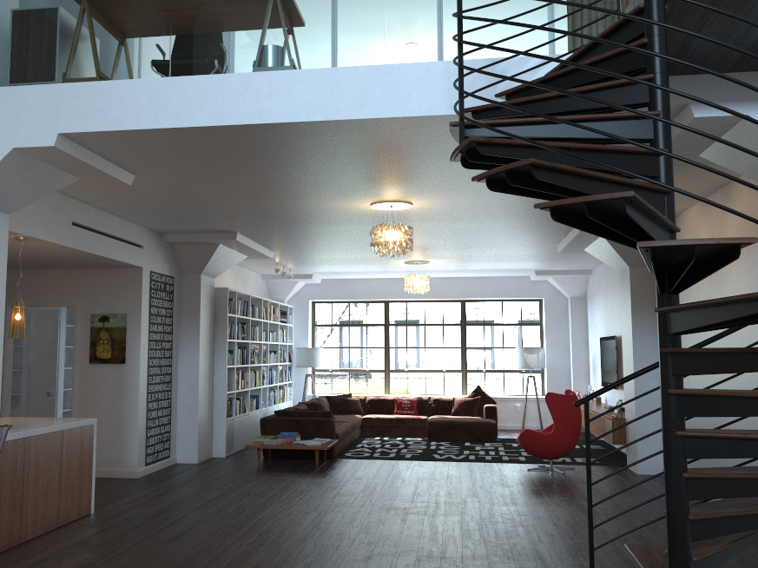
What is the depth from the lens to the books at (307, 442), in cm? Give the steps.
Edges: (293, 445), (321, 442)
Real size across the view ≈ 37.0 cm
Apparent size = √((321 - 293)² + (445 - 442)²) = 28 px
Focal length ≈ 770 px
Distance from the camera = focal length · real size / apparent size = 770 · 37.0 / 28 = 1017.5 cm
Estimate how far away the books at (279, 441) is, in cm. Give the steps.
Edges: (263, 441), (292, 441)
Real size across the view ≈ 39.6 cm
Apparent size = 292 - 263 = 29 px
Distance from the camera = focal length · real size / apparent size = 770 · 39.6 / 29 = 1051.4 cm
